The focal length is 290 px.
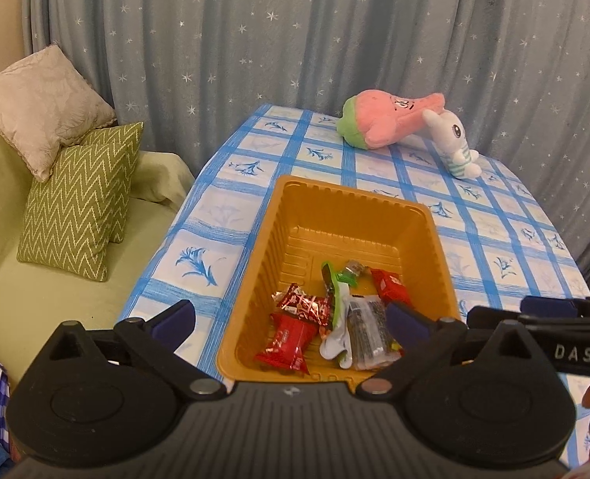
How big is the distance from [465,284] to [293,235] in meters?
0.261

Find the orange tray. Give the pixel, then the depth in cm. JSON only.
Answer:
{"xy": [432, 234], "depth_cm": 34.0}

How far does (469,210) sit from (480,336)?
0.515 metres

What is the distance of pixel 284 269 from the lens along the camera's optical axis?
0.354m

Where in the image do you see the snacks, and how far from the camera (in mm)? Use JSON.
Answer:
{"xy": [326, 323], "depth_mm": 278}

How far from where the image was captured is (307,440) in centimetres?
4.6

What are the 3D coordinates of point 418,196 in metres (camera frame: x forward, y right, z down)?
(0.511, 0.231, -0.080)

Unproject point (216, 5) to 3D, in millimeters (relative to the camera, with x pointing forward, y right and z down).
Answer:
(611, -222, -665)

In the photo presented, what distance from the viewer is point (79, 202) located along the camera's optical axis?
0.614m

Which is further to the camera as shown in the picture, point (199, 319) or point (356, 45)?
point (356, 45)

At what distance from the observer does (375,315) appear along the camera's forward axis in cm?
29.1

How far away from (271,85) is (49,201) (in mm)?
731

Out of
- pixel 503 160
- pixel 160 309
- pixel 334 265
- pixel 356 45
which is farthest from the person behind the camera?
pixel 503 160

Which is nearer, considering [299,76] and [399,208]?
[399,208]

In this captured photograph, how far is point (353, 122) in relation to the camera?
57.2 cm

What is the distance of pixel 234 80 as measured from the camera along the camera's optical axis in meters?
0.780

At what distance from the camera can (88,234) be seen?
0.623 metres

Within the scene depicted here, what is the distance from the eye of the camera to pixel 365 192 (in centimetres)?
38.2

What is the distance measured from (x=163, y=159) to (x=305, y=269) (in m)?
0.701
